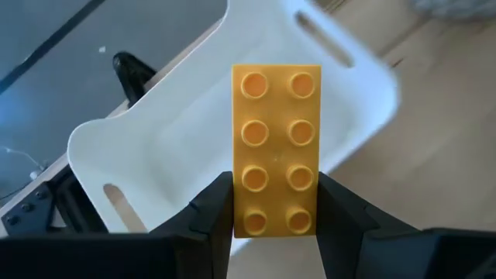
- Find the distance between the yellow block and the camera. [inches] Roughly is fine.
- Estimated at 3 inches.
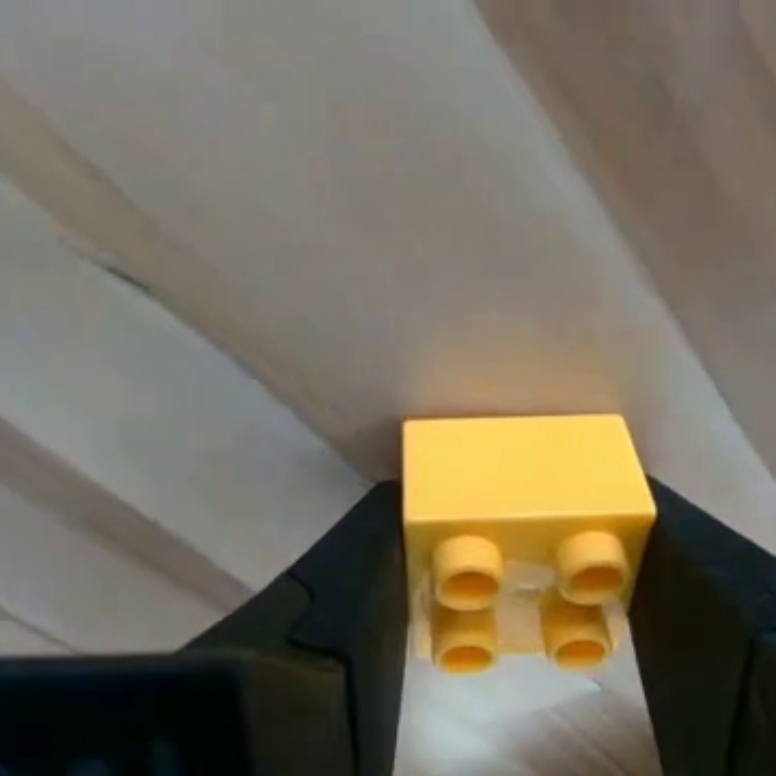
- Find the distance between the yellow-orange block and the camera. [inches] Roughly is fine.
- Estimated at 4 inches.
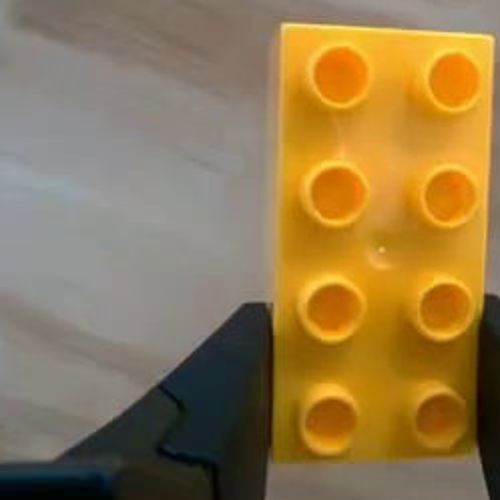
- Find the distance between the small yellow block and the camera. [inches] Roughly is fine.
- Estimated at 4 inches.
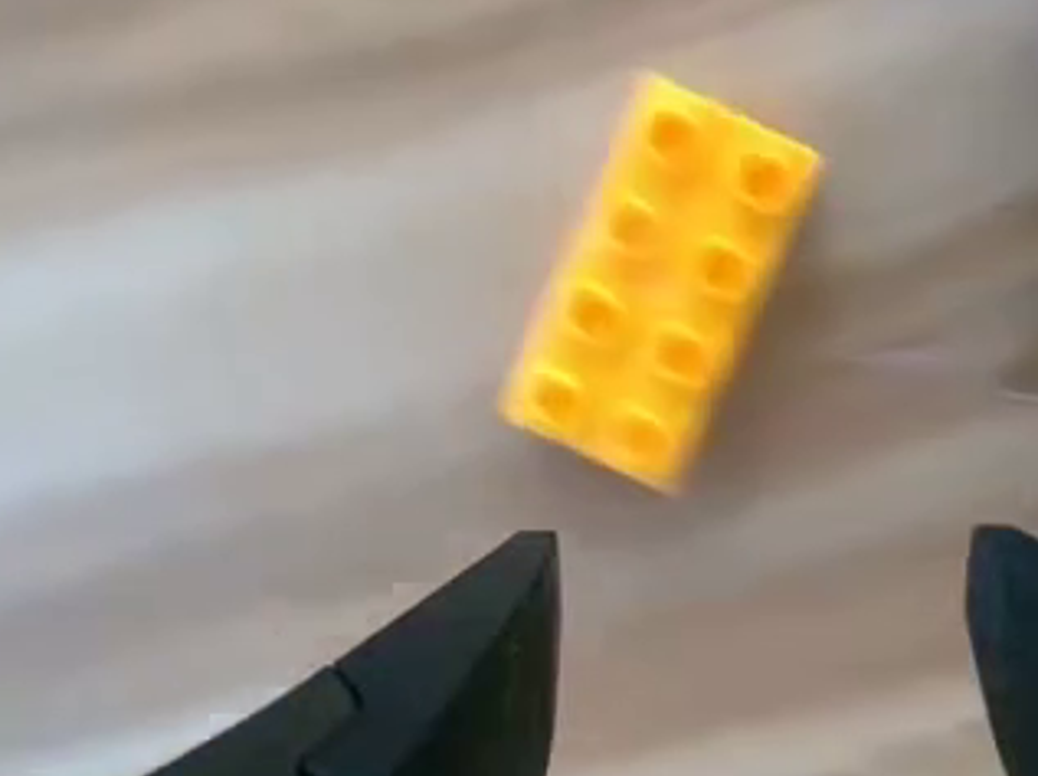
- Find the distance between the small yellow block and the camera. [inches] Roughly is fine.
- Estimated at 7 inches.
